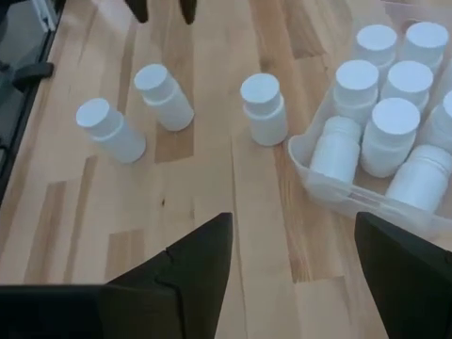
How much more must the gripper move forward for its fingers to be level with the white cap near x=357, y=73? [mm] About 178mm.
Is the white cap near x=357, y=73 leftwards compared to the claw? No.
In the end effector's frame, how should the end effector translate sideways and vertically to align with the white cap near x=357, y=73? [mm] Right by 67mm; up by 42mm.
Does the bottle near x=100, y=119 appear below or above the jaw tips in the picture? Above.
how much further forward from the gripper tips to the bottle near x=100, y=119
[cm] About 19.2cm.
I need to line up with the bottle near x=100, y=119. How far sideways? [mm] Left by 169mm.
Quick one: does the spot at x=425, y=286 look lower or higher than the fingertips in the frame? Lower.
